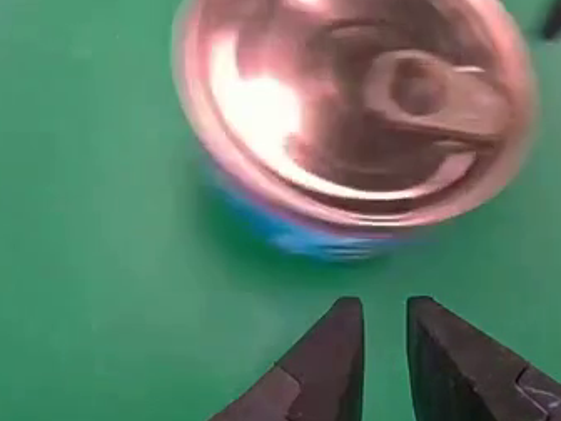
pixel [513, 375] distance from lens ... 7cm
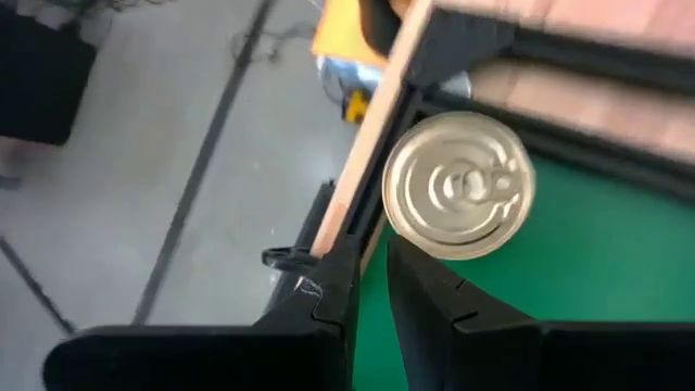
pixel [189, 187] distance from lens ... 151cm
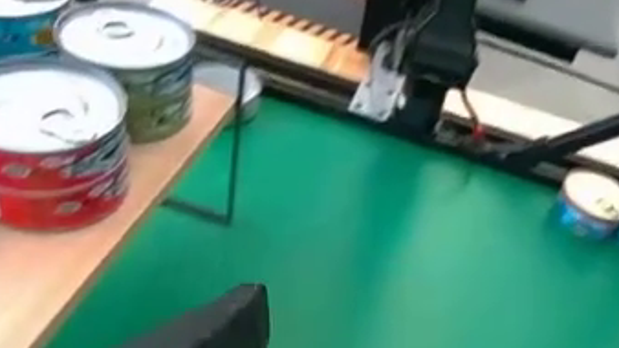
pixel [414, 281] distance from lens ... 57cm
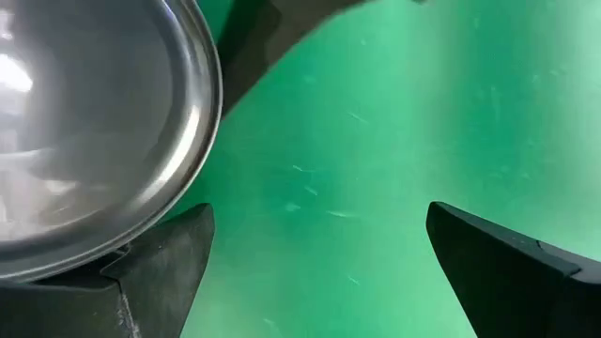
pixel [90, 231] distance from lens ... 7cm
